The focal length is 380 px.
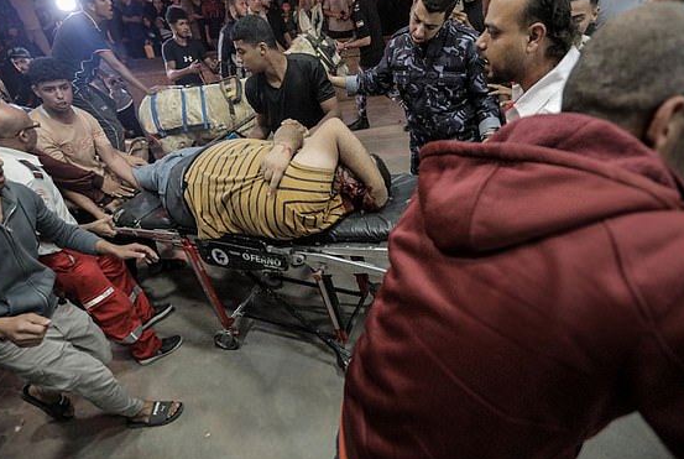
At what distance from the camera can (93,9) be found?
13.8 ft

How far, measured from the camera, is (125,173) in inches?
114

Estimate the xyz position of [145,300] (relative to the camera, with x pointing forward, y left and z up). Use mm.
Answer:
(2857, 1481, -529)

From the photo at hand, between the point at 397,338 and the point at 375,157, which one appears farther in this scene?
the point at 375,157

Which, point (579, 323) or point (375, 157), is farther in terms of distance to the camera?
point (375, 157)

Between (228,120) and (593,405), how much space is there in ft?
11.0

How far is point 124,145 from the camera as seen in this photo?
11.6 feet

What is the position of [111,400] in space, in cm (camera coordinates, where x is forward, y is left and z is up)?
(203, 123, -91)

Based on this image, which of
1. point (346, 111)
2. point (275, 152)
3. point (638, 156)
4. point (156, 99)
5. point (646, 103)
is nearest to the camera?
point (638, 156)

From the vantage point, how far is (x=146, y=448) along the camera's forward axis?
2149 millimetres

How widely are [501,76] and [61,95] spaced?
2.86 m

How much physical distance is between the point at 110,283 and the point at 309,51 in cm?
309

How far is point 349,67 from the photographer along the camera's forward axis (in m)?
6.47

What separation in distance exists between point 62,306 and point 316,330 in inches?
56.2

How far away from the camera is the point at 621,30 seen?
71 cm

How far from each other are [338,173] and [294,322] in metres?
1.23

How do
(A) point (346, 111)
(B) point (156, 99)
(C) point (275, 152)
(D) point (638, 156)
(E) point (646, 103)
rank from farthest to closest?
(A) point (346, 111) > (B) point (156, 99) > (C) point (275, 152) > (E) point (646, 103) > (D) point (638, 156)

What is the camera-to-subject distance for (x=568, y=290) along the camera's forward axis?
1.88 feet

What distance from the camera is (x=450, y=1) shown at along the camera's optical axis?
2.13 meters

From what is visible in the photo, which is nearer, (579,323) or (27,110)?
(579,323)

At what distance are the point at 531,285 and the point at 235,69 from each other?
205 inches

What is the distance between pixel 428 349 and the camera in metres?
0.73

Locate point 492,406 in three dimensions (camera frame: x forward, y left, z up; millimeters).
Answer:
(701, -273, -320)
